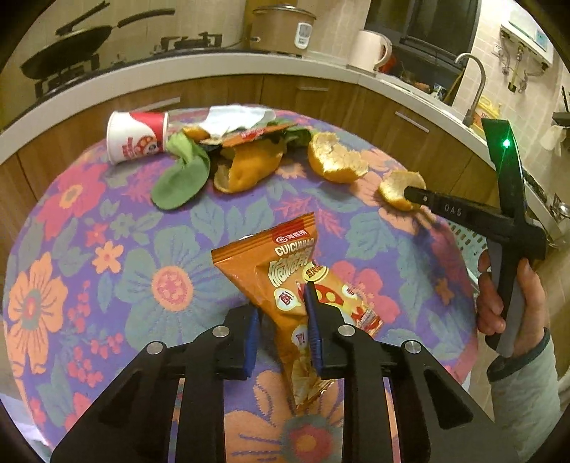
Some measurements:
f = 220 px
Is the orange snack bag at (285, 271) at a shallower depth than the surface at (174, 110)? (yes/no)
yes

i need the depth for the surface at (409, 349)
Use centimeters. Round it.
About 6 cm.

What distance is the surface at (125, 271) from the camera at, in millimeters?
It's 134 mm away.

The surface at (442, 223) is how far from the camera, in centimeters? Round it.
24 cm or so.

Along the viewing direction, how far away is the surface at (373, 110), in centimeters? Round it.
Close to 70 cm.

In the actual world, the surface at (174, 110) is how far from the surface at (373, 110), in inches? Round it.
Estimated: 28 in.

